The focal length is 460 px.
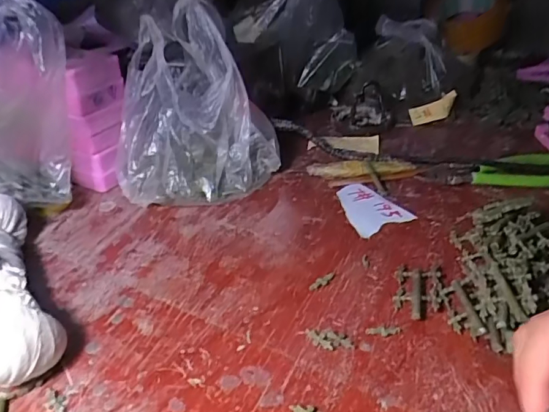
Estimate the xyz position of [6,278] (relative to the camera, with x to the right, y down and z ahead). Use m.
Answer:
(-0.158, 0.043, 0.276)

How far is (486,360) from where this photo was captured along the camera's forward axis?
0.840 feet

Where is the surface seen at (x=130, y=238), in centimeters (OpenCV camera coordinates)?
(-11.2, 2.5, 36.2)

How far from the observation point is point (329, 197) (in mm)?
412

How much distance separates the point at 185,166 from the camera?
39.2 centimetres

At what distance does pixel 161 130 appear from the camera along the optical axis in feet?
1.30

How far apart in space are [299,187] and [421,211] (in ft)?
0.37

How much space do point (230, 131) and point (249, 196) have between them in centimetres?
5.9

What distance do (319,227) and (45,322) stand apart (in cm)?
20.5

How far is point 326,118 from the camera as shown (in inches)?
22.49

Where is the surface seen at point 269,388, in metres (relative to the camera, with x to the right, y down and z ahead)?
(-0.002, 0.097, 0.245)

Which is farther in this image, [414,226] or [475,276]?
[414,226]

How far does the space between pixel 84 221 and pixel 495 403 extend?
1.056 ft

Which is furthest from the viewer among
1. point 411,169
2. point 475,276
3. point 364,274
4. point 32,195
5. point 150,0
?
point 150,0

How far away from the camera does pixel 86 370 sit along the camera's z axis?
25.9 cm

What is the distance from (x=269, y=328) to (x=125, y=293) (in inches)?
4.00

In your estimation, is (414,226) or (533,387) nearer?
(533,387)

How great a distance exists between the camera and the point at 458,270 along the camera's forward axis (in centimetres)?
32.1

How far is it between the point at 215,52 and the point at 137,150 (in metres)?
0.10

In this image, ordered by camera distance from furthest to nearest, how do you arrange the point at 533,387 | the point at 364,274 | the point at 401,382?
the point at 364,274, the point at 401,382, the point at 533,387

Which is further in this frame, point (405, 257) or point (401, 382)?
point (405, 257)

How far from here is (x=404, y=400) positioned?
23.6 cm

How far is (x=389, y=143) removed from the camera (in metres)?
0.50
